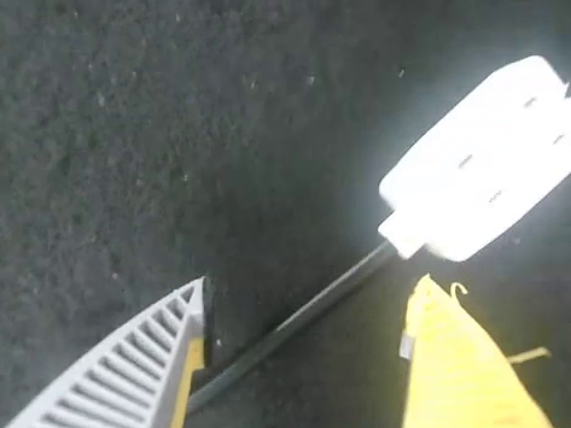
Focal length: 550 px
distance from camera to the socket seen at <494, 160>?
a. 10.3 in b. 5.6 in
b. 5.6 in
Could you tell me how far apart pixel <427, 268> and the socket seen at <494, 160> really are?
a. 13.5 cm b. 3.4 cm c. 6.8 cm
b. 3.4 cm
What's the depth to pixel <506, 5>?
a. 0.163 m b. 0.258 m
a. 0.163 m
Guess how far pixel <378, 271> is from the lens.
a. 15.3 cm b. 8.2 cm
a. 15.3 cm
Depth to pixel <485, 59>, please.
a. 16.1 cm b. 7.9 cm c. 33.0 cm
a. 16.1 cm
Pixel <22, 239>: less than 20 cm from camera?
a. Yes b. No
a. Yes
